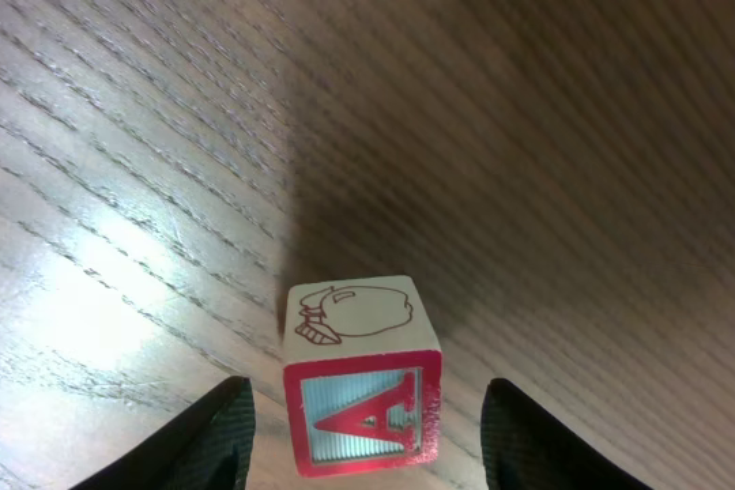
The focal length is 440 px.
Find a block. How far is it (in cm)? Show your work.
Location: (362, 345)
Edge pixels: (284, 383), (441, 367)
Apparent size = sqrt((441 - 284)**2 + (383 - 367)**2) = 158 px
Actual size ~ 2.9 cm
Distance from the camera = focal length * actual size / apparent size = 440 * 2.9 / 158 = 8.1 cm
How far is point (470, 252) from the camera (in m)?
0.11
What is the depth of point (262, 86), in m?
0.09
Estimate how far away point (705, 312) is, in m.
0.12
